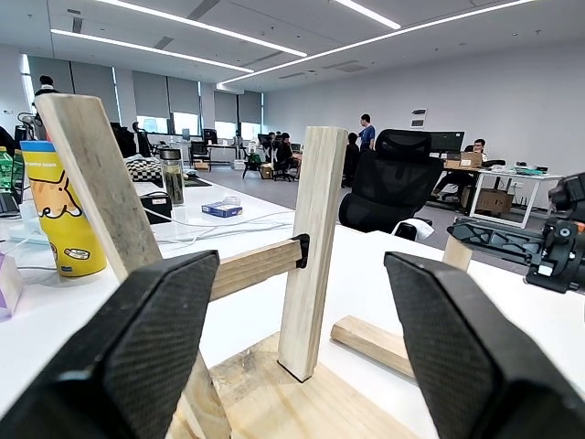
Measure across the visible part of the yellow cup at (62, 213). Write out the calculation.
Physical span ≈ 21.1 cm
Edge pixels: (36, 142), (86, 275)
Span in pixels = sqrt((86 - 36)^2 + (275 - 142)^2) = 142 px
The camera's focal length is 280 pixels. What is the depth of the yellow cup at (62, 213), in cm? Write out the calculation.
Distance = focal length * physical span / span in pixels = 280 * 21.1 / 142 = 41.6 cm
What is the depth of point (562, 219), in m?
0.225
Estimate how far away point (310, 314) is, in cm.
23.8
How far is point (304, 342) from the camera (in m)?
0.242
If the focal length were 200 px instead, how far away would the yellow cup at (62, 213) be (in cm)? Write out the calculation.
Distance = focal length * physical span / span in pixels = 200 * 21.1 / 142 = 29.7 cm
